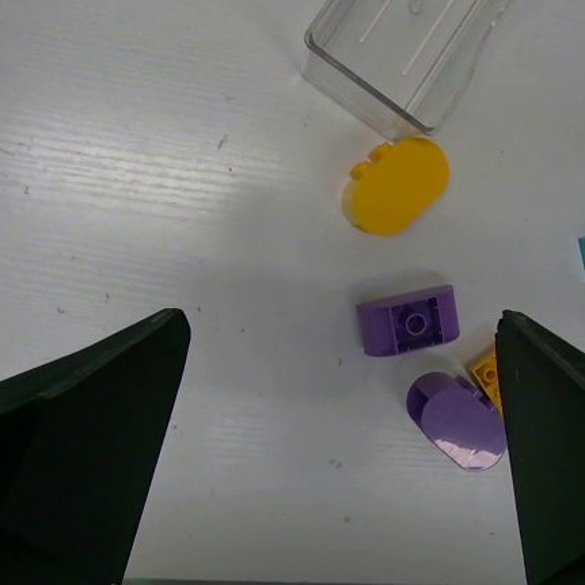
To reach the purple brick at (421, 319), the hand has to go right.
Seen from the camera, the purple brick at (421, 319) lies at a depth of 327 mm.
